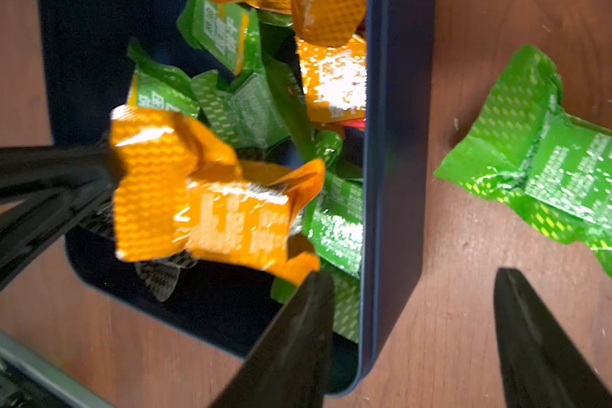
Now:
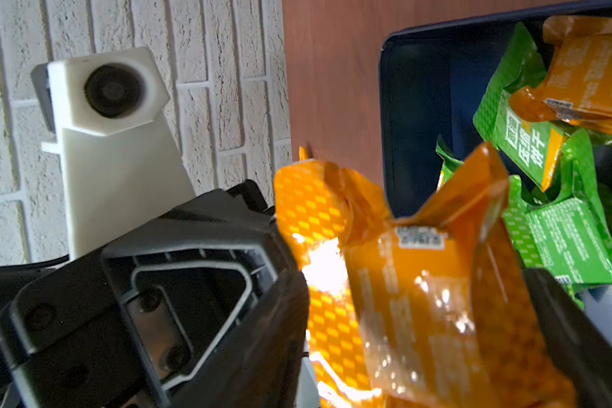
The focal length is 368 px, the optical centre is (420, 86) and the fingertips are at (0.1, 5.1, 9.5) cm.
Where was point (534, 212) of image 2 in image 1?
[229, 99]
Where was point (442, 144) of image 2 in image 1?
[137, 46]
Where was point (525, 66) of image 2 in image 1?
out of view
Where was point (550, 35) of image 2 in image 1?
out of view
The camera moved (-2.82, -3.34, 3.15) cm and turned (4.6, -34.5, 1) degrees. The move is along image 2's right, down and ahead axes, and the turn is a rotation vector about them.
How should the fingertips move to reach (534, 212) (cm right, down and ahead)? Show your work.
Match in image 1: (229, 99)
Lens distortion: small, but non-square pixels can throw off triangulation
Depth: about 17.2 cm
Right of the camera: about 5.3 cm
Down from the camera: about 5.5 cm
From the fingertips = (right, down, depth) - fingertips = (5.3, 5.5, 17.2) - (0.1, 5.1, 9.5) = (5.2, 0.4, 7.7) cm
Between the fingers? no
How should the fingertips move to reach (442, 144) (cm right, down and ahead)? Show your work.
Match in image 1: (137, 46)
Lens distortion: small, but non-square pixels can throw off triangulation
Depth: about 24.0 cm
Right of the camera: about 1.4 cm
Down from the camera: about 3.5 cm
From the fingertips = (right, down, depth) - fingertips = (1.4, 3.5, 24.0) - (0.1, 5.1, 9.5) = (1.3, -1.6, 14.5) cm
Between the fingers? no
